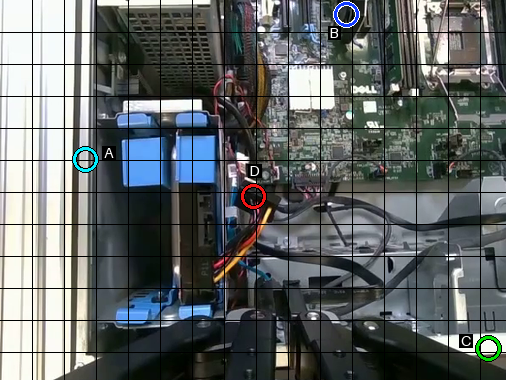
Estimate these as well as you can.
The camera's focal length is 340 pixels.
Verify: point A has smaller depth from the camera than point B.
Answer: yes
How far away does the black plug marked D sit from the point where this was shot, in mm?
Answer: 181 millimetres
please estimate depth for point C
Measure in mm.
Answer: 168 millimetres
